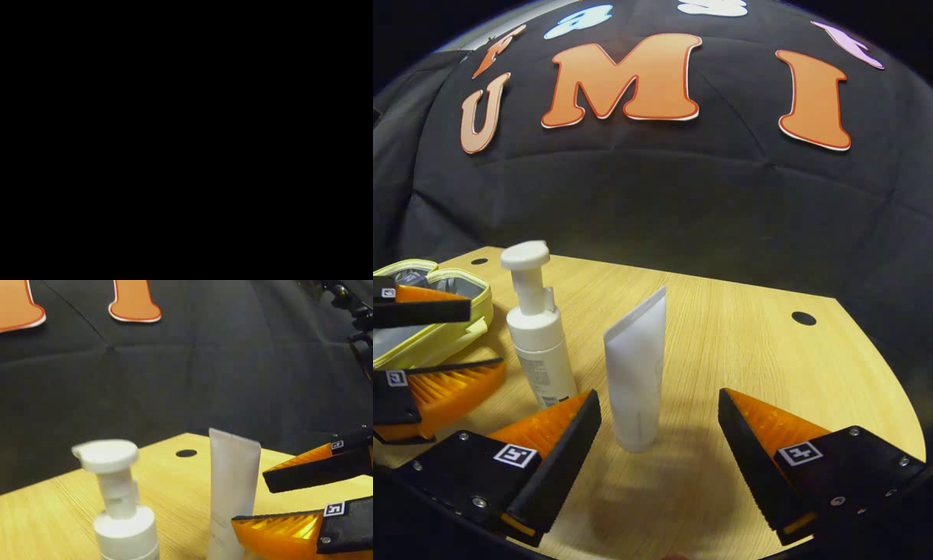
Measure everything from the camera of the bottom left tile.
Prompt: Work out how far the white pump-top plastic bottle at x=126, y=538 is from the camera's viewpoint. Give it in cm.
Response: 13.5 cm

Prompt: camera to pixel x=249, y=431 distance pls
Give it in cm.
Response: 96.9 cm

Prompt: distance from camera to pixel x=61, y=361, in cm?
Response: 48.0 cm

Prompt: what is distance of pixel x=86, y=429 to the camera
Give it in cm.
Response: 54.9 cm

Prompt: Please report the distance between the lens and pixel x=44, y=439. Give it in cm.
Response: 48.1 cm

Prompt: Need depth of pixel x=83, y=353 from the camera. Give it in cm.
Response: 51.3 cm

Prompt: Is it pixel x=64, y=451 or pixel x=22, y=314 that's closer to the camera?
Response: pixel x=22, y=314

